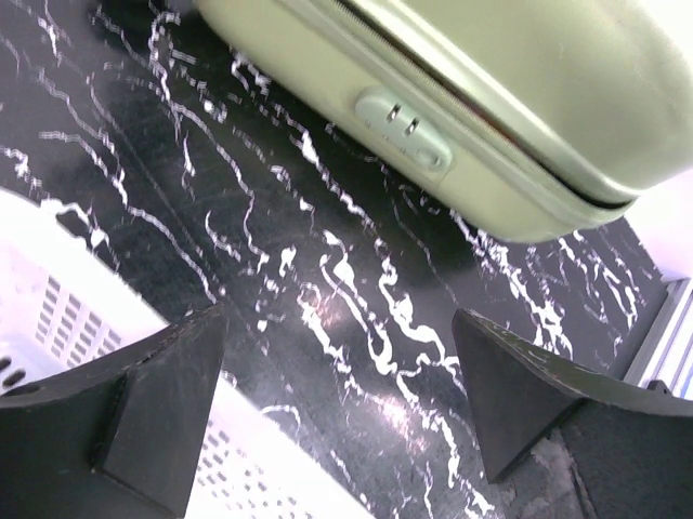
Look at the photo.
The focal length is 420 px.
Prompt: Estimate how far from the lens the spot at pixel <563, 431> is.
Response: approximately 0.077 m

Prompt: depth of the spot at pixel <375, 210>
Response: approximately 0.370 m

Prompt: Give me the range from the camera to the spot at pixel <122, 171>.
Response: approximately 0.279 m

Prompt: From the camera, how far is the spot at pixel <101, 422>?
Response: approximately 0.071 m

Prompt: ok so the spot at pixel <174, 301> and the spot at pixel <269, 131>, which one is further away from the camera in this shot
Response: the spot at pixel <269, 131>

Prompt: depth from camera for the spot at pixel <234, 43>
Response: approximately 0.313 m

